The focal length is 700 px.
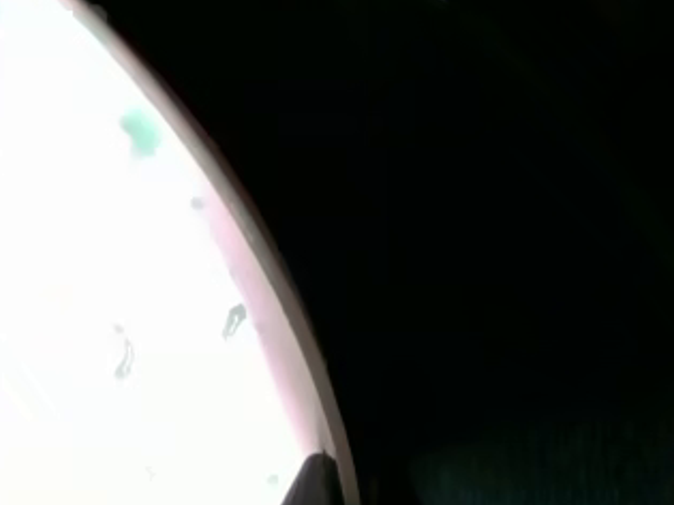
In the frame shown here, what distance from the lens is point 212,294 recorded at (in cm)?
10.2

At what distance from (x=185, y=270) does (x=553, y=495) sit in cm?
6.3

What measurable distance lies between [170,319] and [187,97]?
0.033 metres

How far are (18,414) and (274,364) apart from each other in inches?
1.86

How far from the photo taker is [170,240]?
10.0 centimetres

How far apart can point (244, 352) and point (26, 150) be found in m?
0.043

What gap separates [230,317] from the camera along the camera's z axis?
0.102 m

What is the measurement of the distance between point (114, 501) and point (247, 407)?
0.104 ft

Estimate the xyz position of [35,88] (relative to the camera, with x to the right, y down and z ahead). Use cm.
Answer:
(-4.3, -2.3, 9.8)

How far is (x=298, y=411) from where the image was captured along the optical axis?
10.3 centimetres

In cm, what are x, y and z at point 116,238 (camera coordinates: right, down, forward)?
(-3.2, -0.2, 10.2)

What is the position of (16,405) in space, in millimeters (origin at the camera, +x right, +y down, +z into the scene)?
(-54, 26, 115)

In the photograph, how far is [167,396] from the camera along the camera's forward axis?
0.107 m

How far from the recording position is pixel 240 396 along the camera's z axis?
10.5cm

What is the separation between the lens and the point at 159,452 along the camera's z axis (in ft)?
0.362

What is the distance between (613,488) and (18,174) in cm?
9.8

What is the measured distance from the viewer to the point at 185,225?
0.326ft

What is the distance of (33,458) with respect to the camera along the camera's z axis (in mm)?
118
